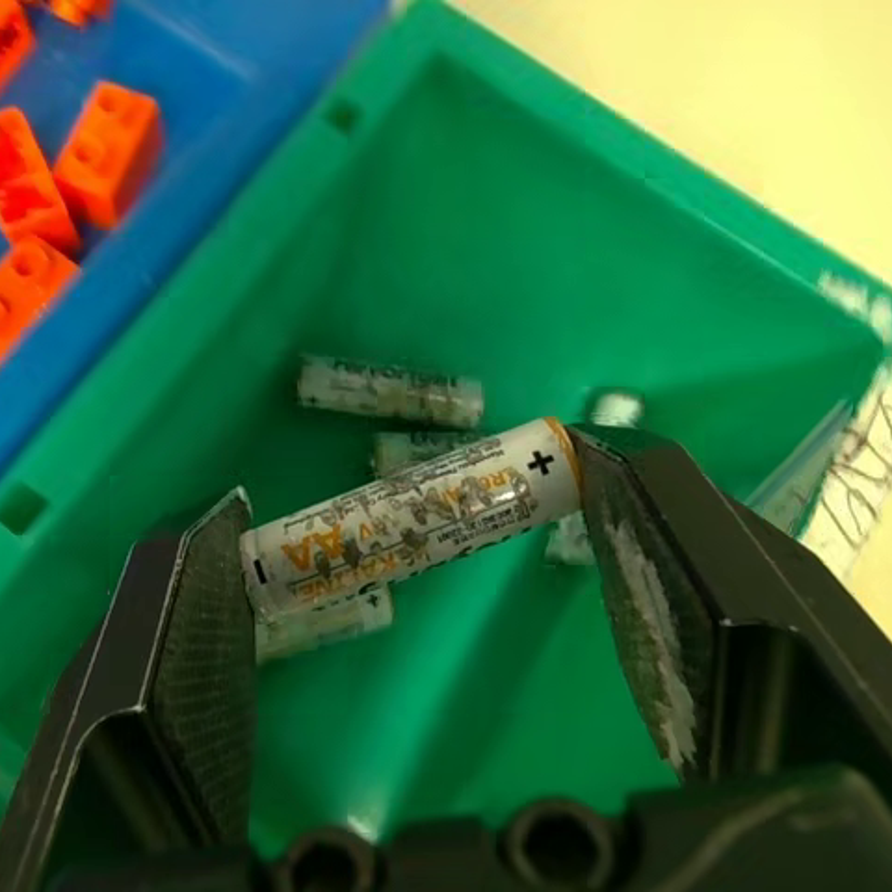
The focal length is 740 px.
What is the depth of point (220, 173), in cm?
13.9
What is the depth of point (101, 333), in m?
0.125
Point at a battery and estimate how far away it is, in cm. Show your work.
Location: (506, 484)
Edges: (247, 585), (574, 458)
Span in pixels = √((574 - 247)² + (585 - 458)²) = 351 px
True span ≈ 4.8 cm
Distance from the camera = focal length × true span / span in pixels = 740 × 4.8 / 351 = 10.1 cm
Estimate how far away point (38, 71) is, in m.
0.199
